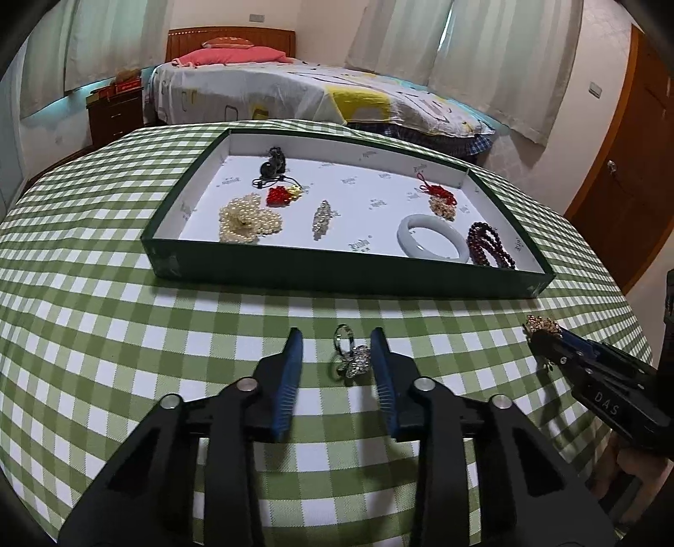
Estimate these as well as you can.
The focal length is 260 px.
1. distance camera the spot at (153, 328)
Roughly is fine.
The estimated depth of the spot at (153, 328) from the camera is 0.12 m.
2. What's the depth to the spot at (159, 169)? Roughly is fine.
Looking through the camera, the spot at (159, 169) is about 0.24 m away.
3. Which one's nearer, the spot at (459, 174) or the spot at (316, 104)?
For the spot at (459, 174) versus the spot at (316, 104), closer to the camera is the spot at (459, 174).
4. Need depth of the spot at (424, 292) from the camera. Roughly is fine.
From the lens, the spot at (424, 292) is about 0.18 m away.
